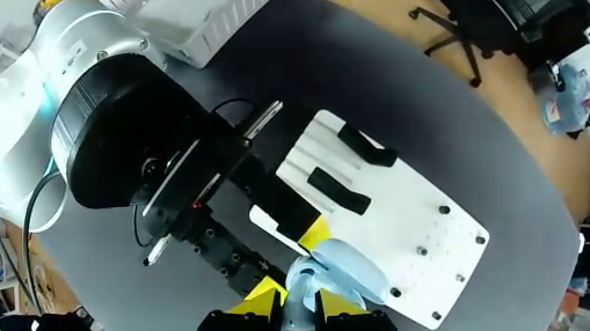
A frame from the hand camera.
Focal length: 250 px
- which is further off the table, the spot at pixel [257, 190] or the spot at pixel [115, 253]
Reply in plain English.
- It's the spot at pixel [257, 190].
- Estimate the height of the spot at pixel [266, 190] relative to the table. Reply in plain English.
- It's 15.3 cm up.
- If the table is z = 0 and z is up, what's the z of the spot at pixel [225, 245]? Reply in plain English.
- Its height is 15.0 cm.
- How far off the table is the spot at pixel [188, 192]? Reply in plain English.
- Its height is 16.1 cm.
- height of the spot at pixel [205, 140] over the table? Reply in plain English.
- It's 16.4 cm up.
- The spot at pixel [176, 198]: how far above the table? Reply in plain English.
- Its height is 16.3 cm.
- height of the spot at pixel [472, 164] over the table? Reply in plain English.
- Its height is 0.0 cm.
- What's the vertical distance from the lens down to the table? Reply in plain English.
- It's 28.5 cm up.
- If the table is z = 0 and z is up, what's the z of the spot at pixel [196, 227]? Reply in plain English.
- It's 15.3 cm up.
